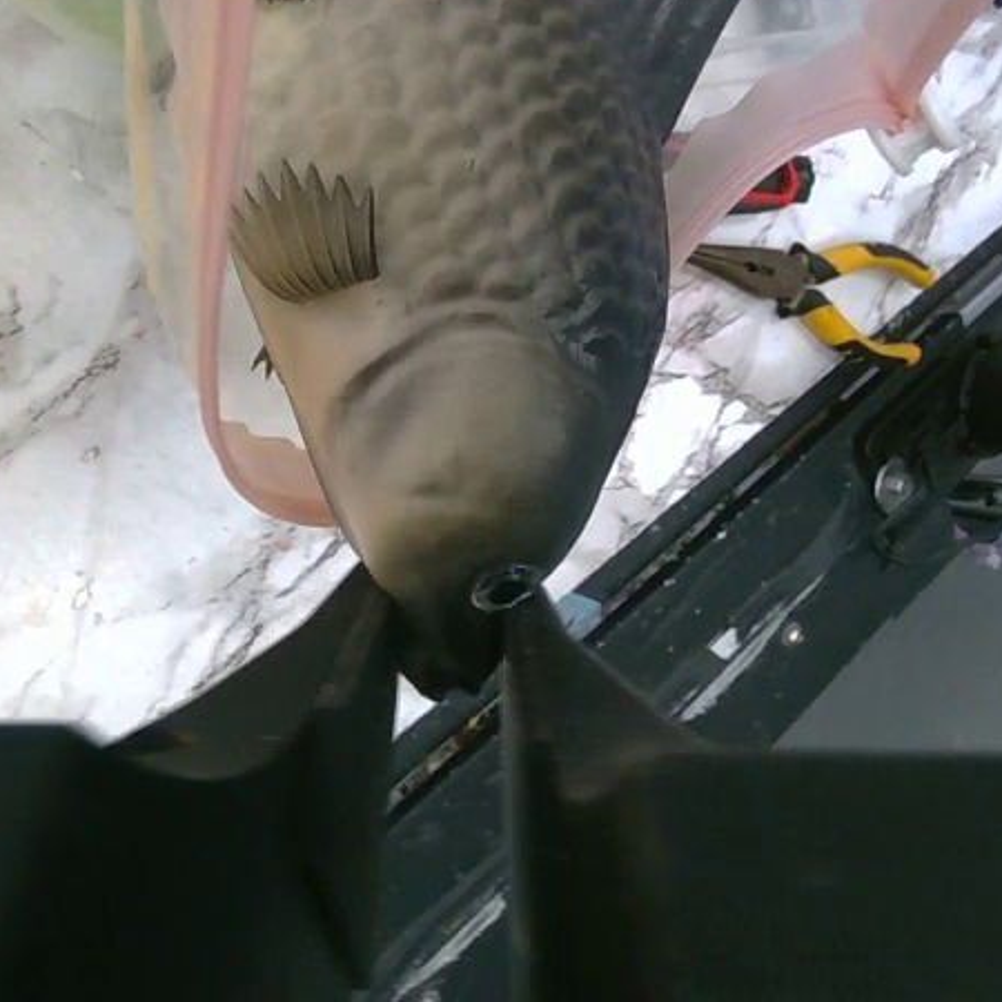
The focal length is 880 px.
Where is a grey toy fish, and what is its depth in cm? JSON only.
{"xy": [448, 234], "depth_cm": 10.3}
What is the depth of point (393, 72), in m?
0.097
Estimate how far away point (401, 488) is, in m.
0.112
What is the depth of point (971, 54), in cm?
45.1
